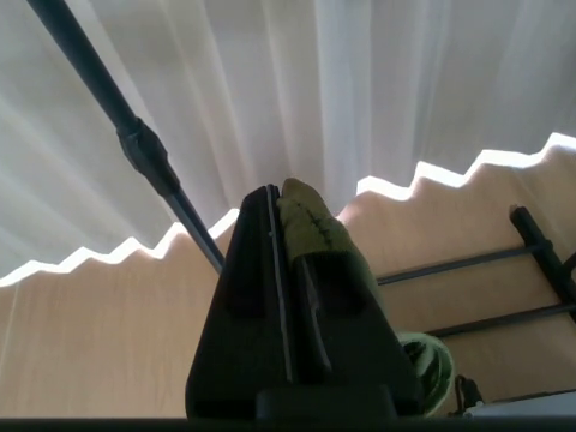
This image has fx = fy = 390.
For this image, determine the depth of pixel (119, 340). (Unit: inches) 44.0 inches.
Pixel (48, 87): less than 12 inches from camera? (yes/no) No.
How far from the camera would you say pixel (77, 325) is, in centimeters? 116.0 centimeters.
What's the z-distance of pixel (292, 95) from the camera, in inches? 34.2 inches.
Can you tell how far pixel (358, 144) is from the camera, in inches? 42.0 inches.
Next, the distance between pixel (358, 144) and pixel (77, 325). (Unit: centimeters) 99.2 centimeters.
